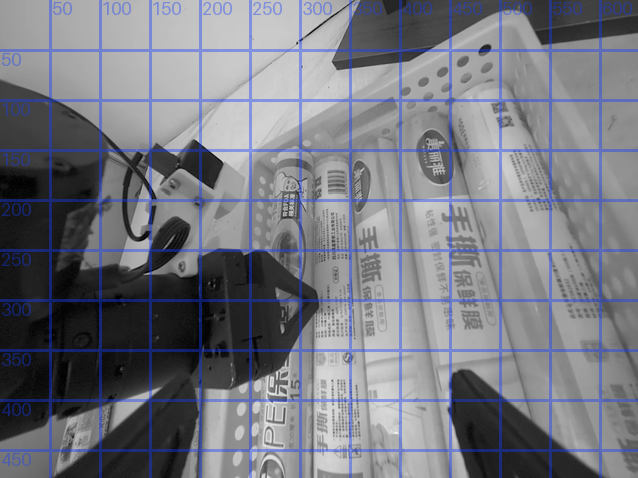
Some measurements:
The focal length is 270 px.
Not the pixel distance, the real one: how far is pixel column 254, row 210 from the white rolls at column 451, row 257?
I'd say 191 mm.

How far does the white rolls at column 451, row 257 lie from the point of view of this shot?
About 185 mm.

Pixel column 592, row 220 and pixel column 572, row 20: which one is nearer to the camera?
Pixel column 592, row 220 is the nearer one.

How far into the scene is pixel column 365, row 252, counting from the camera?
Roughly 225 mm from the viewpoint.

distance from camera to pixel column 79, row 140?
Pixel column 79, row 140 sits about 91 mm away.

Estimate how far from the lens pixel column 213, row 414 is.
Roughly 327 mm from the viewpoint.

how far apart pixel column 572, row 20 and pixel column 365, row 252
I get 254 mm.

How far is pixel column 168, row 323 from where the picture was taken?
It's about 144 mm away.

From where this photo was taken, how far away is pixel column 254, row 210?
The camera is 282 mm from pixel column 254, row 210.

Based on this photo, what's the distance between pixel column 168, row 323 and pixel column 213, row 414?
They're about 245 mm apart.

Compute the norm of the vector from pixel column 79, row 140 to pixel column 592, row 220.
Estimated: 232 mm.

